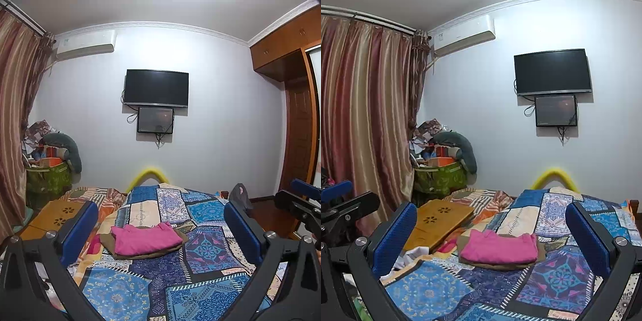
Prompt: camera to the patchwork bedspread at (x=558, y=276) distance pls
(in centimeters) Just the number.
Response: 40

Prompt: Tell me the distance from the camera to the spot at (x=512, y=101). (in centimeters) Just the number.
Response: 175

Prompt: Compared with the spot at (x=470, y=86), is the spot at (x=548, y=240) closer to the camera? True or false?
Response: true

